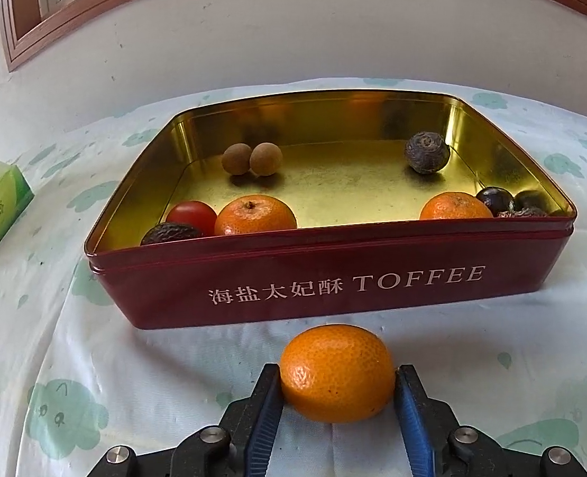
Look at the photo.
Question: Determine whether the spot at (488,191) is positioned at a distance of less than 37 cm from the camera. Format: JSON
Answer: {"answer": true}

